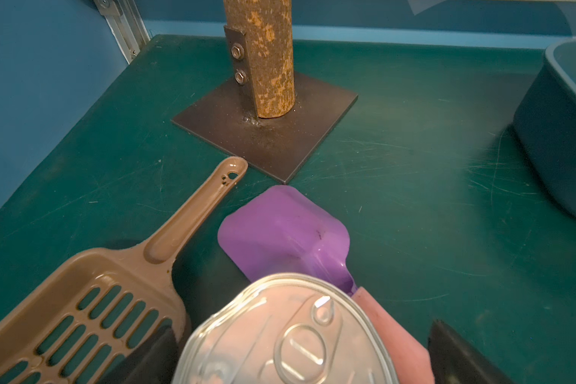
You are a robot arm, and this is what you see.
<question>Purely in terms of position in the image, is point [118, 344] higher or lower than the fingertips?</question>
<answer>Lower.</answer>
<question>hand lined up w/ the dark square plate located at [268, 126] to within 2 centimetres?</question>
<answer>nope</answer>
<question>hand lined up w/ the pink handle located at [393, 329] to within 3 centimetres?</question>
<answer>nope</answer>
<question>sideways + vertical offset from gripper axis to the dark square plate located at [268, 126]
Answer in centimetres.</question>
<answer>3.1 centimetres left, 2.1 centimetres up.</answer>
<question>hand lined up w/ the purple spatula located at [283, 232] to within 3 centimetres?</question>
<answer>yep</answer>
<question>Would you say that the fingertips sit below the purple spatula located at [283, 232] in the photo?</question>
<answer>Yep.</answer>
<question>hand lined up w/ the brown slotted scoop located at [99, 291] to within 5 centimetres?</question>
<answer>nope</answer>
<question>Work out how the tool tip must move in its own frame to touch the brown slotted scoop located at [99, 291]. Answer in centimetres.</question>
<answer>12.2 centimetres left, 3.7 centimetres down, 4.5 centimetres forward.</answer>
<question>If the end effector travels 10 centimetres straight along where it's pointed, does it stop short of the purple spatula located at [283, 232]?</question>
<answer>nope</answer>
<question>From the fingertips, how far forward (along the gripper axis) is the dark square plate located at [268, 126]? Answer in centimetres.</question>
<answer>Roughly 17.6 centimetres.</answer>
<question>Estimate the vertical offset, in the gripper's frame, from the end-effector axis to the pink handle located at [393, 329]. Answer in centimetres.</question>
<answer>2.6 centimetres down.</answer>
